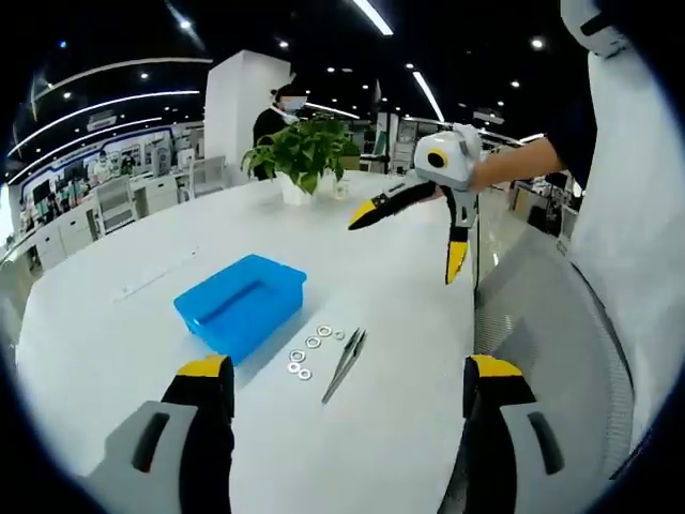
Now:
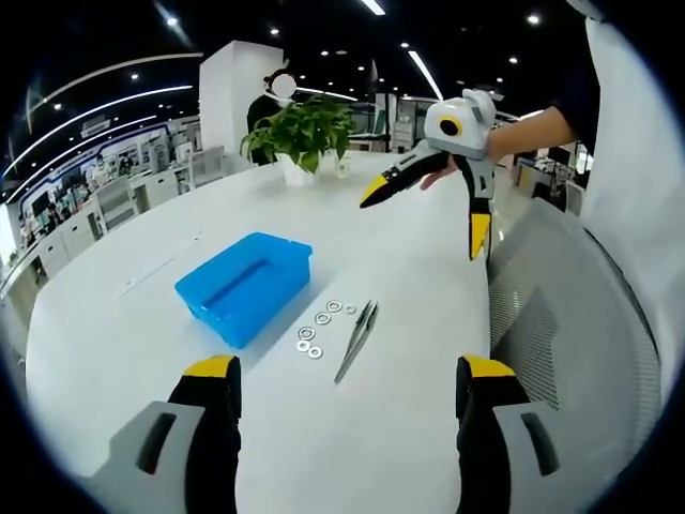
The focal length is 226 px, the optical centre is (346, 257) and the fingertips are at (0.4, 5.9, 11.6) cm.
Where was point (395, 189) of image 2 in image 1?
[382, 214]
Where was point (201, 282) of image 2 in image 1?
[198, 299]
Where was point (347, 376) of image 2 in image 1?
[334, 398]
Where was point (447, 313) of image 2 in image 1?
[432, 339]
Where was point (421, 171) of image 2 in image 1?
[408, 199]
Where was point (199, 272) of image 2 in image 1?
[197, 290]
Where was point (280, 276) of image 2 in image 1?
[274, 300]
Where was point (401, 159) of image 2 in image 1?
[391, 186]
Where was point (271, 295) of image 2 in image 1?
[265, 317]
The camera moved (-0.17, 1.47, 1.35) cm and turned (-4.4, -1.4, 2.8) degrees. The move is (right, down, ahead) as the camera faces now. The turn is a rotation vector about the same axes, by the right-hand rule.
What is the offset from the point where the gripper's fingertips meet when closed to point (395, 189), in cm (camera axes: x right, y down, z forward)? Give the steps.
In image 1: (382, 214)
Lens distortion: too large to triangulate
Depth ≈ 27.6 cm
Right of the camera ≈ 6.2 cm
Down from the camera ≈ -8.8 cm
Offset = (right, down, depth) - fingertips = (6.2, -8.8, 27.6) - (0.4, 5.9, 11.6) = (5.8, -14.7, 16.0) cm
If I closed now, would that point be between the fingertips? no
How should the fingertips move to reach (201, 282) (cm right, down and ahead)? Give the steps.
In image 1: (198, 299)
Lens distortion: too large to triangulate
Depth ≈ 26.7 cm
Right of the camera ≈ -20.2 cm
Down from the camera ≈ 3.4 cm
Offset = (right, down, depth) - fingertips = (-20.2, 3.4, 26.7) - (0.4, 5.9, 11.6) = (-20.6, -2.5, 15.1) cm
If I closed now, would that point be between the fingertips? no
